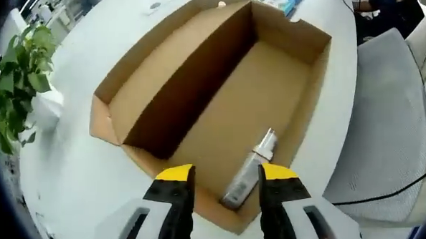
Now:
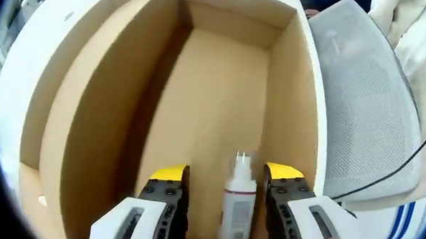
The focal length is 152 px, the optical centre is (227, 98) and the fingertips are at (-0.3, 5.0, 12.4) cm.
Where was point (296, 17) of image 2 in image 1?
[329, 44]
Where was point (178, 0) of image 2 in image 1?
[247, 17]
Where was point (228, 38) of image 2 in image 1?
[281, 51]
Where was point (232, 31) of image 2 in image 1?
[284, 47]
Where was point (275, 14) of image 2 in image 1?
[314, 39]
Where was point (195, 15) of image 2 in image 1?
[259, 28]
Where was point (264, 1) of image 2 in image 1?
[307, 28]
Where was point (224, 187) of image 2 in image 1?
[251, 148]
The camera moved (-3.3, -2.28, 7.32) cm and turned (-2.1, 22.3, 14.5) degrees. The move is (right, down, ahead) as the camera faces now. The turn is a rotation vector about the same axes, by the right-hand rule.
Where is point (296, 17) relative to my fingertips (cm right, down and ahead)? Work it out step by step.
Match in image 1: (329, 44)
Lens distortion: too large to triangulate
Estimated depth ~ 15.2 cm
Right of the camera ~ 8.5 cm
Down from the camera ~ -10.0 cm
From the fingertips = (right, down, depth) - fingertips = (8.5, -10.0, 15.2) - (-0.3, 5.0, 12.4) = (8.8, -15.0, 2.8) cm
Between the fingers? no
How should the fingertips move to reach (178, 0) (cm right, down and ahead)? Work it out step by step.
Match in image 1: (247, 17)
Lens distortion: too large to triangulate
Estimated depth ~ 15.5 cm
Right of the camera ~ -6.1 cm
Down from the camera ~ -12.4 cm
From the fingertips = (right, down, depth) - fingertips = (-6.1, -12.4, 15.5) - (-0.3, 5.0, 12.4) = (-5.8, -17.4, 3.1) cm
Between the fingers? no
